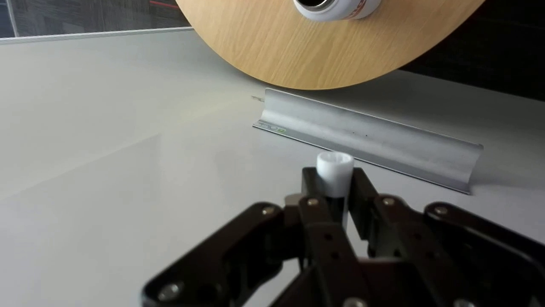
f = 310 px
estimated width of the long silvery-white strip: 6.3 cm
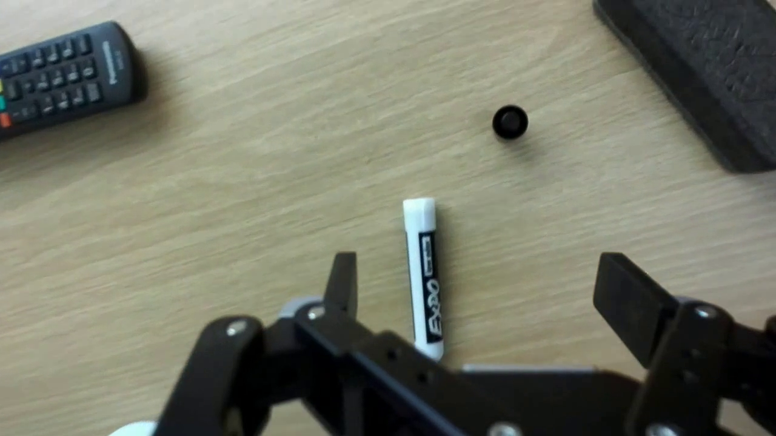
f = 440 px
estimated width of the black cap: 1.9 cm
